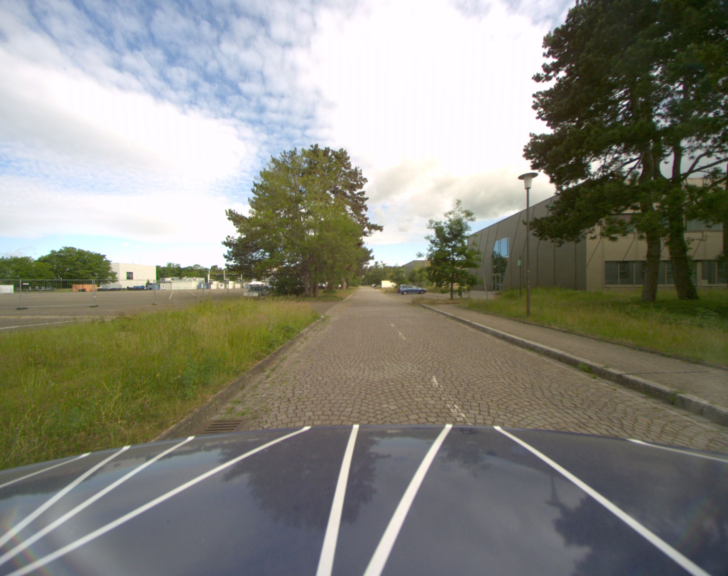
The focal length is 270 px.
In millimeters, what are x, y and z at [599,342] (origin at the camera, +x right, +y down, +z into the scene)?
(5791, 1346, 6942)

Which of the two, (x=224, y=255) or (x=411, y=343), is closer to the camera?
(x=411, y=343)

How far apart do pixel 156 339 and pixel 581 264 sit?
30419mm

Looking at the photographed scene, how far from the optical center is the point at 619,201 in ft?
33.8

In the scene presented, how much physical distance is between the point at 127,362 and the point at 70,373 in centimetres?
77

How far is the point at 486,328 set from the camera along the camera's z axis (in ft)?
32.0

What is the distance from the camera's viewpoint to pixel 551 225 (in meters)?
13.2

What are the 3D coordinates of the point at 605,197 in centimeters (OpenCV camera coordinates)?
(916, -344, 1070)

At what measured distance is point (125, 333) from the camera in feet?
21.9

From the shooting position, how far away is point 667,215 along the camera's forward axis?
9252mm

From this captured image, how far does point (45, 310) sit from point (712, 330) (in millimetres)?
32748

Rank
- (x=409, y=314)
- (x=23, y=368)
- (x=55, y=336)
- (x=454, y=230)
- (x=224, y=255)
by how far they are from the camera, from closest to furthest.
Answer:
(x=23, y=368), (x=55, y=336), (x=409, y=314), (x=454, y=230), (x=224, y=255)

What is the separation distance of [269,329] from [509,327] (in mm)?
8075

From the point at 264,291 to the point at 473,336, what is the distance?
23.6 meters

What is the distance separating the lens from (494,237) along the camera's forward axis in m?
40.9

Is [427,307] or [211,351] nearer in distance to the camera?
[211,351]

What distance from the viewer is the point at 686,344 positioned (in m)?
5.78

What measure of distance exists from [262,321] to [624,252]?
98.7 ft

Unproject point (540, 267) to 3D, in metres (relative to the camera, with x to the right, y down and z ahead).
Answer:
(19.16, -2.27, 30.43)

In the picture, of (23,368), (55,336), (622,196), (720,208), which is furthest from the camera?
(622,196)

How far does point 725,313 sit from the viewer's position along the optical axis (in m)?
11.8

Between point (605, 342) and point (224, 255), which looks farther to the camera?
point (224, 255)

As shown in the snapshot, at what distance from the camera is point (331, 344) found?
26.0 feet
